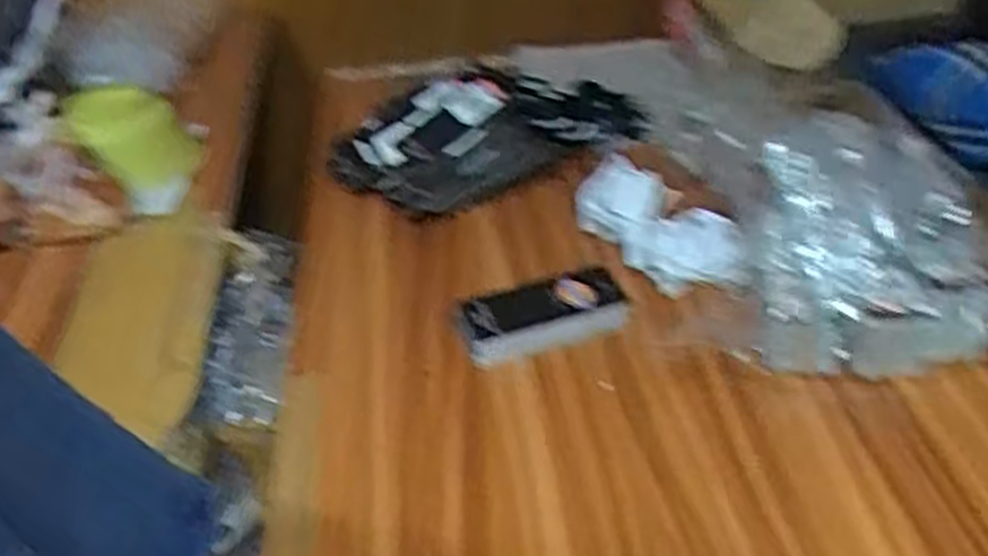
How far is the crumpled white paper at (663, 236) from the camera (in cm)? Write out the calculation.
Endpoints: (580, 183), (740, 280)
True size ≈ 13.7 cm
Size in the image = √((740 − 580)² + (280 − 183)²) = 187 px
Focal length ≈ 900 px
Distance = focal length × true size ÷ size in the image = 900 × 13.7 ÷ 187 = 65.9 cm
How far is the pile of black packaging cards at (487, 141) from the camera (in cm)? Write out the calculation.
Endpoints: (341, 184), (595, 82)
True size ≈ 23.5 cm
Size in the image = √((595 − 341)² + (184 − 82)²) = 274 px
Distance = focal length × true size ÷ size in the image = 900 × 23.5 ÷ 274 = 77.2 cm
